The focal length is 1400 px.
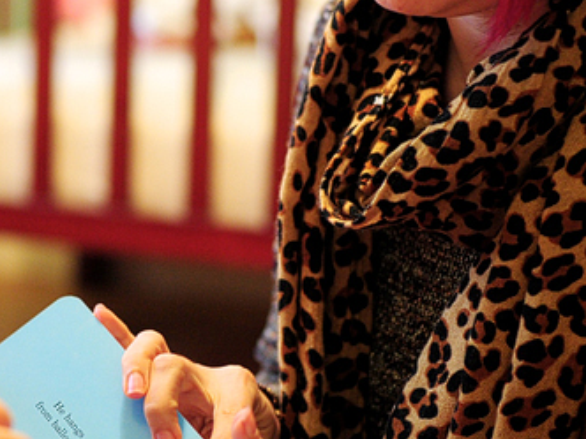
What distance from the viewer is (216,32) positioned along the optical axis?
2560mm

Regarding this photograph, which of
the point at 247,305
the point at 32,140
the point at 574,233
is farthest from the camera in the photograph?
the point at 247,305

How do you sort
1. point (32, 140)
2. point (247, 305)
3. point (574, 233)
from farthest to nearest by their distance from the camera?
1. point (247, 305)
2. point (32, 140)
3. point (574, 233)

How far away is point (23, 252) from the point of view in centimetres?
337

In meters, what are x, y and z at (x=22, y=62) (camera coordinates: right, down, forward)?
(-0.53, -0.31, 2.71)

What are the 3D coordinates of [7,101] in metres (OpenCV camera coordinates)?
(-0.53, -0.22, 2.58)

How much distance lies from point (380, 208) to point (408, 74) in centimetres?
12

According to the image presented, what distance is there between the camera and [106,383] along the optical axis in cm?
83

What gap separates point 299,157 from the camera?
998mm

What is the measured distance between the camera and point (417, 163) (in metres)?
0.88

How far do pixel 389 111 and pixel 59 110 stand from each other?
5.48ft

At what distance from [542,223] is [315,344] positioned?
194 millimetres

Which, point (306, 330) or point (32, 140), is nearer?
point (306, 330)

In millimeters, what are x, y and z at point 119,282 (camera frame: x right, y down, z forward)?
(-397, 146, 3184)

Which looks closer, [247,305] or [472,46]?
[472,46]

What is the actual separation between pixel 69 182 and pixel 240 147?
35cm

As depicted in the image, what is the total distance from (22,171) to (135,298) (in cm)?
54

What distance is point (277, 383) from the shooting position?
1.06 meters

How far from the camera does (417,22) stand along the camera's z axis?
101 centimetres

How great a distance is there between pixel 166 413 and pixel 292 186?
0.24 meters

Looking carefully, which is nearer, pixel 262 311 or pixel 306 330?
pixel 306 330

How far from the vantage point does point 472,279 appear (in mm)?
910

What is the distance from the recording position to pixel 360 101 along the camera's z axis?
1.00 meters
